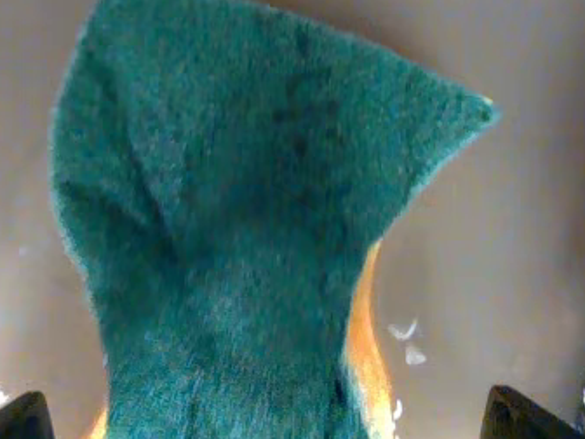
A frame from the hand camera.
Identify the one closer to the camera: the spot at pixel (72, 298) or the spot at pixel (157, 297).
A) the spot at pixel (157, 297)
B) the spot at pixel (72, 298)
A)
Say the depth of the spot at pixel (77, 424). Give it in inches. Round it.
5 in.
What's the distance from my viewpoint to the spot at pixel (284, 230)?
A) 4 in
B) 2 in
A)
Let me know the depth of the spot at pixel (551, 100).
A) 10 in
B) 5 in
B)
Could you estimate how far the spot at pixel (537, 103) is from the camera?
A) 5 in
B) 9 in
A)
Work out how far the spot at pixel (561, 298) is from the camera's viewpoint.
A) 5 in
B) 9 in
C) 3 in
A)
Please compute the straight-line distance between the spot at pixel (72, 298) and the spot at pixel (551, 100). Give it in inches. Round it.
5 in.
